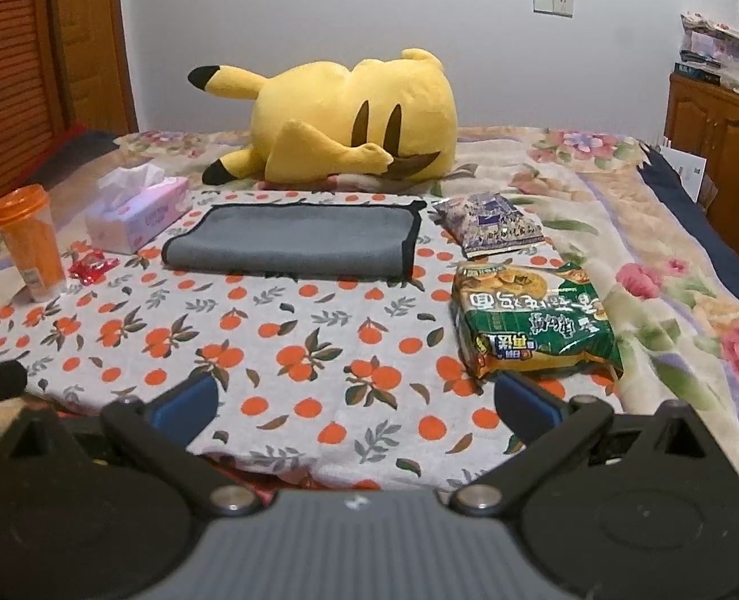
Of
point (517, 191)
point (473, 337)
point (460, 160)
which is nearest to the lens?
point (473, 337)

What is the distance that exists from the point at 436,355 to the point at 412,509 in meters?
0.30

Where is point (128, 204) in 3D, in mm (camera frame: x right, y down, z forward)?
(-338, -131, 508)

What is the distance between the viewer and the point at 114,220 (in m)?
0.48

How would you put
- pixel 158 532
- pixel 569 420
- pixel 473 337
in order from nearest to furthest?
1. pixel 158 532
2. pixel 569 420
3. pixel 473 337

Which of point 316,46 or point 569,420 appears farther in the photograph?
point 316,46

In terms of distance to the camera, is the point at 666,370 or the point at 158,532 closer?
the point at 158,532

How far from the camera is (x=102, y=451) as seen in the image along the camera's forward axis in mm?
76

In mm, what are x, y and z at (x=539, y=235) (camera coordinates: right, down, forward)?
(223, -82, 513)

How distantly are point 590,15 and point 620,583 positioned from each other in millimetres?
1930

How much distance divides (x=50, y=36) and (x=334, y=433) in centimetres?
117.3

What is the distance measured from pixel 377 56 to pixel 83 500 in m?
1.82

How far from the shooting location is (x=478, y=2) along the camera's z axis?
4.375 ft

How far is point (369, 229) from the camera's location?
52.9 centimetres

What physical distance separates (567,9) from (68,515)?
1926 millimetres

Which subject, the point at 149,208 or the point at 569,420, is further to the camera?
the point at 149,208

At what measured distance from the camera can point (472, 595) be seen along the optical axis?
0.04 metres

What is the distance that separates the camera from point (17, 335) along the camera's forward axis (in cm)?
36.2

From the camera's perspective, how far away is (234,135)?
103.8 cm

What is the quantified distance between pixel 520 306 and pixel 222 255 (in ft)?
1.07

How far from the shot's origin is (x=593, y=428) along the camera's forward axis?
0.08m

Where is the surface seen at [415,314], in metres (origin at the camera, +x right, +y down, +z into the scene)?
(0.044, 0.014, 0.404)

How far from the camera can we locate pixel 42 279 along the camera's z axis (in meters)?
0.40
